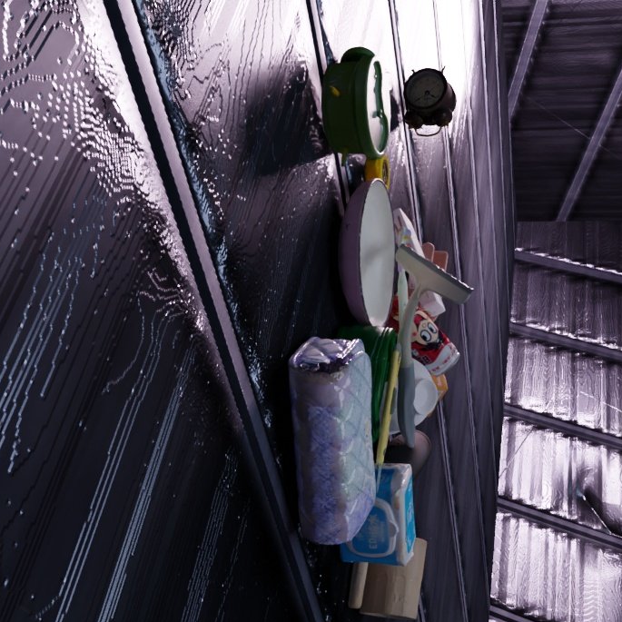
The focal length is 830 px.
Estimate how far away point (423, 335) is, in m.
1.15
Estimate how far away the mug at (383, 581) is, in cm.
111.9
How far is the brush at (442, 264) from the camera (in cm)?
139.7
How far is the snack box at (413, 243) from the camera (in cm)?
126.0
